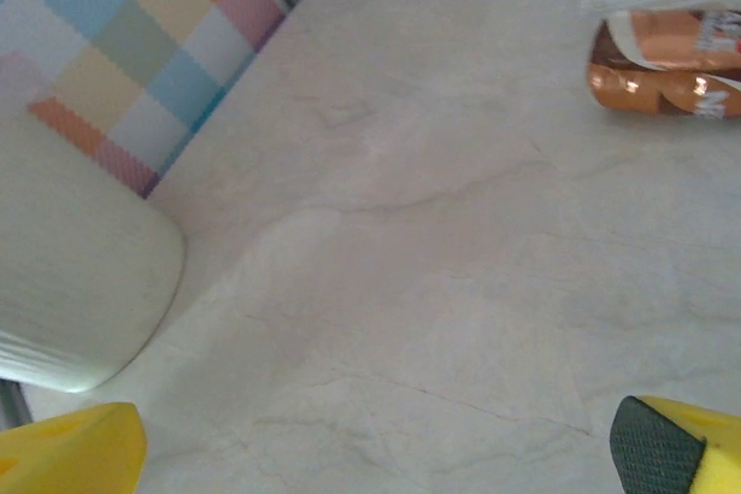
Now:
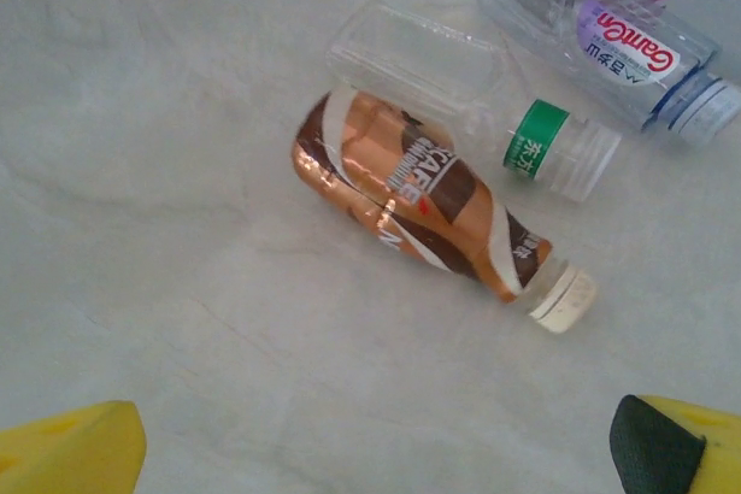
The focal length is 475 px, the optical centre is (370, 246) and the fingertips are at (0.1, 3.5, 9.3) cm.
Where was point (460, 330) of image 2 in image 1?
out of view
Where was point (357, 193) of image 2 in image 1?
[667, 75]
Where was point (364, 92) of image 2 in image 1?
[634, 9]
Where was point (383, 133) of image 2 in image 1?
[671, 21]
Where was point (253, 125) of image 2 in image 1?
[517, 106]
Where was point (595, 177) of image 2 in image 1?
out of view
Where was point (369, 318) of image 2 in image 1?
[714, 183]
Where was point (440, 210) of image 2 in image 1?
out of view
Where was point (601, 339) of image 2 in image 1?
out of view
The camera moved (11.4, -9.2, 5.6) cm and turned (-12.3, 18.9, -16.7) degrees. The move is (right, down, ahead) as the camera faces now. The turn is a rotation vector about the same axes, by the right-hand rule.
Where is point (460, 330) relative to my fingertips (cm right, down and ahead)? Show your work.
Match in image 1: out of view, so can't triangulate
Estimated depth ≈ 24.8 cm
Right of the camera = (x - centre x) * depth / focal length = (460 - 370) * 24.8 / 475 = 4.7 cm
Down from the camera = (y - centre y) * depth / focal length = (330 - 246) * 24.8 / 475 = 4.4 cm
Offset = (right, down, depth) - fingertips = (4.7, 4.4, 24.8) - (0.1, 3.5, 9.3) = (4.6, 0.9, 15.5) cm
Would closing now pinch that exact spot? no
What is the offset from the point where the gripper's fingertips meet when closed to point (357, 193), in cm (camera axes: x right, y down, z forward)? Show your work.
Match in image 1: (667, 75)
Lens distortion: small
Without the rotation = (667, 75) rotated by (12.3, -18.9, 16.7) degrees = (542, 55)
Shift in x = 542 - 357 = 185 px
Pixels from centre = 542 - 370 = 172 px
Depth = (focal length * move right - pixels from centre * move ahead) / shift = (475 * 11.4 - 172 * 5.6) / 185 = (5415 - 963.2) / 185 = 4451.8 / 185 = 24.1 cm
Right of the camera = (x - centre x) * depth / focal length = (357 - 370) * 24.1 / 475 = -0.7 cm
Down from the camera = (y - centre y) * depth / focal length = (193 - 246) * 24.1 / 475 = -2.7 cm
Offset = (right, down, depth) - fingertips = (-0.7, -2.7, 24.1) - (0.1, 3.5, 9.3) = (-0.8, -6.2, 14.8) cm
Would closing now pinch that exact spot? no
